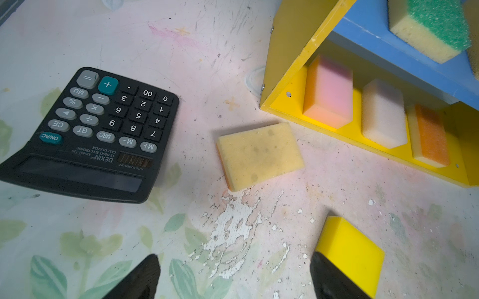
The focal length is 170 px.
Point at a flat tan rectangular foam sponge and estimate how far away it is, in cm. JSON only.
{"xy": [260, 157], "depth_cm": 23.2}
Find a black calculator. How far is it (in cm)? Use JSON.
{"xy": [93, 129], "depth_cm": 17.9}
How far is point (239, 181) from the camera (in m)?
0.215
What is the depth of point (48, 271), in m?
0.161
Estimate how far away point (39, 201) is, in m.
0.172
